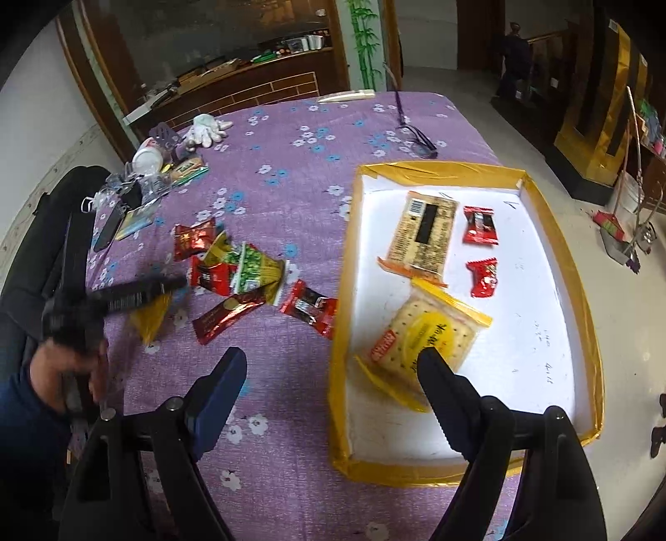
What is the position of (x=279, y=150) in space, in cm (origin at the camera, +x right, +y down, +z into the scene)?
(-9.8, -24.2, 42.5)

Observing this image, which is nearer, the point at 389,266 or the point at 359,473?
the point at 359,473

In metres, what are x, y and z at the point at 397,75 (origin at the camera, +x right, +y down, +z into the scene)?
(0.317, -0.996, 0.918)

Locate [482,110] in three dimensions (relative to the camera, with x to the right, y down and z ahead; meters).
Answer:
(1.619, -1.827, 1.951)

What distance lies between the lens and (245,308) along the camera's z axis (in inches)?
9.81

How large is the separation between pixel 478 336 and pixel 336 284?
0.147 meters

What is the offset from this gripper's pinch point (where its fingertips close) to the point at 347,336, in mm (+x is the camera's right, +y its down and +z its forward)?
(12, 11, 85)

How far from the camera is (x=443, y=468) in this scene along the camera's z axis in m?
0.137

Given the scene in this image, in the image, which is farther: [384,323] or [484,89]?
[484,89]

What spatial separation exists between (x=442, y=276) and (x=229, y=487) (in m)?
0.278

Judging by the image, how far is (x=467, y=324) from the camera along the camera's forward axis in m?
0.190

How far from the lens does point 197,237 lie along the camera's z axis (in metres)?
0.298

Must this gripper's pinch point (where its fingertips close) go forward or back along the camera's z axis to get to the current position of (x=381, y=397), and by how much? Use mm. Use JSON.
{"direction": "forward", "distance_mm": 62}

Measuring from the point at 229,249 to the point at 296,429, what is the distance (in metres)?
0.215

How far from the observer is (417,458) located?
6.19 inches

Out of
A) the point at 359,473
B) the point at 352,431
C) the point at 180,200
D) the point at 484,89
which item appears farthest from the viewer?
the point at 484,89

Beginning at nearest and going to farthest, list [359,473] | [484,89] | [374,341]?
1. [359,473]
2. [374,341]
3. [484,89]

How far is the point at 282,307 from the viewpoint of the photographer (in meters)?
0.253

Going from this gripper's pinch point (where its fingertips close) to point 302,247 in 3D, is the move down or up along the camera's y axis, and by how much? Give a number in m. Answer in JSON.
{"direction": "up", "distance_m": 0.074}

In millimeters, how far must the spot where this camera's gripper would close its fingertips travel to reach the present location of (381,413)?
98

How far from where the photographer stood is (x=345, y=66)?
87.1 cm

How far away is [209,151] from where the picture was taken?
0.482 meters

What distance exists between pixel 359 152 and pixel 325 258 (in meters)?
0.218

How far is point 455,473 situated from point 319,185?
1.200 feet

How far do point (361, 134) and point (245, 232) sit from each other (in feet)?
0.925

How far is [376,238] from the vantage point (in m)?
0.278

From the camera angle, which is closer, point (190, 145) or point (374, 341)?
point (374, 341)
